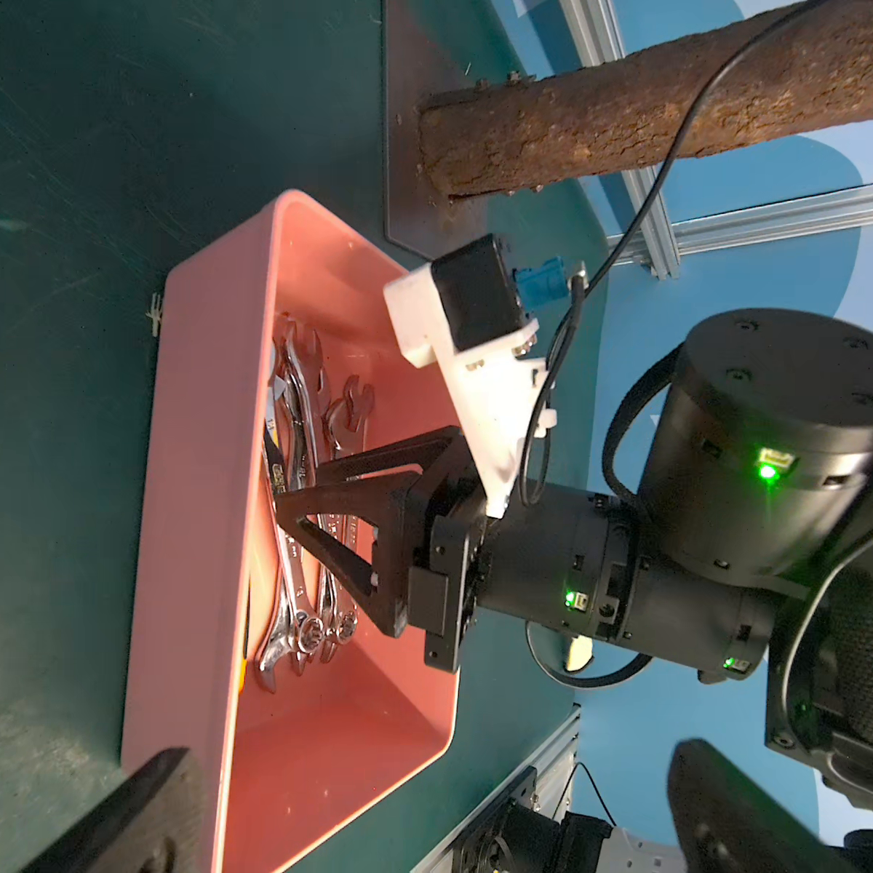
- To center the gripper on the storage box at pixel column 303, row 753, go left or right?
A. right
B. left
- B
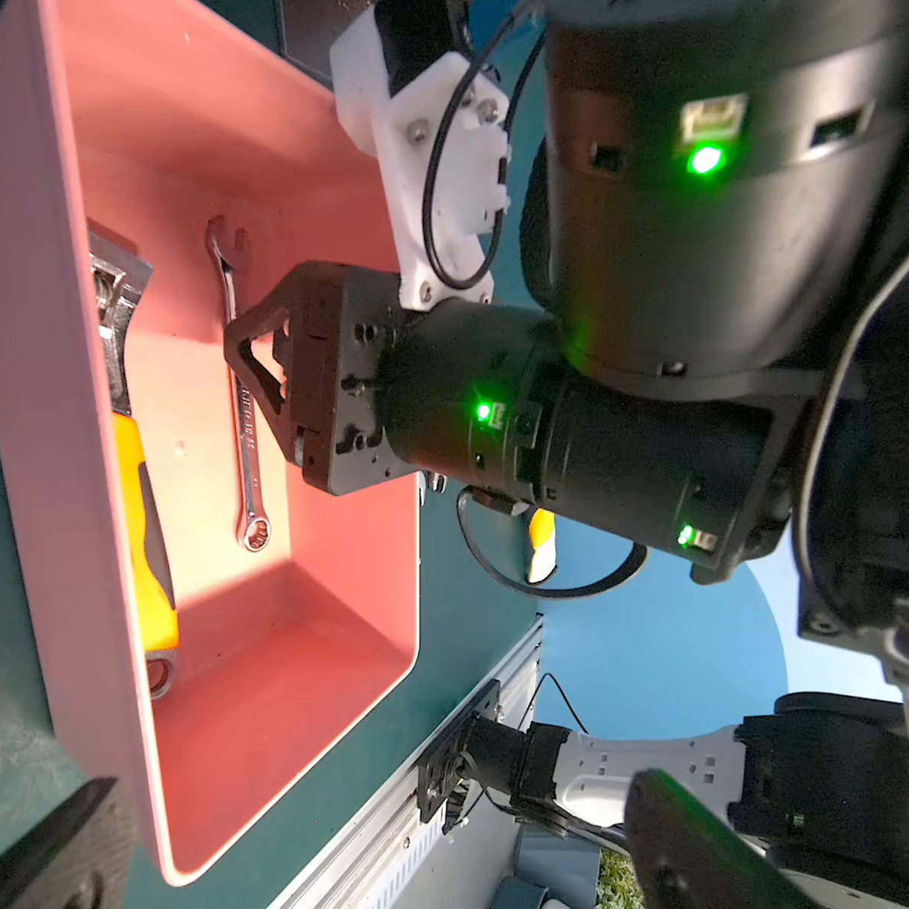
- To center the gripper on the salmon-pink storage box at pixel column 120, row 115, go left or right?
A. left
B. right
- A
